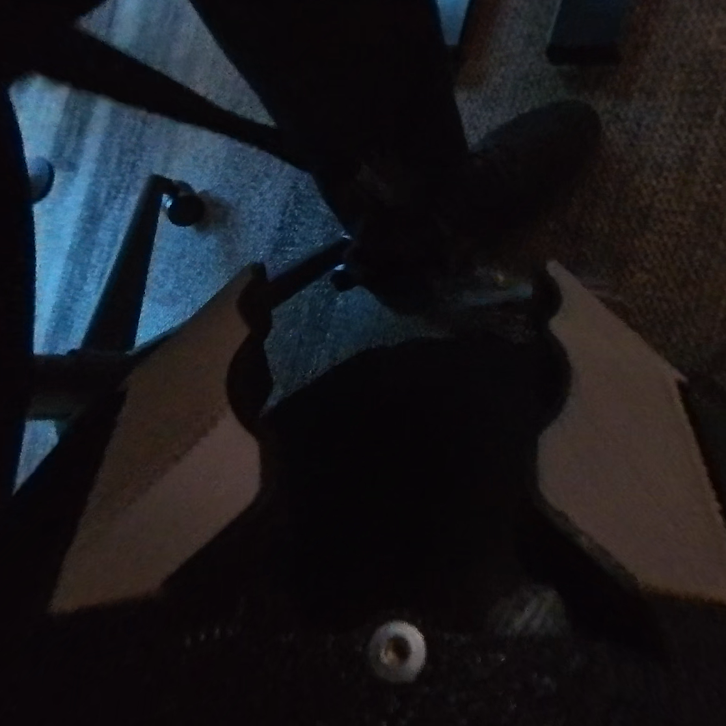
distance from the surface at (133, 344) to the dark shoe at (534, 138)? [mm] about 566 millimeters
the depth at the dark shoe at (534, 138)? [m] about 0.47 meters
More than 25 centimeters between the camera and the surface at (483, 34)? yes
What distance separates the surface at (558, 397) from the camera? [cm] about 9 centimeters
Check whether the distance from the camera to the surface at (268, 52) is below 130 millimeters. no
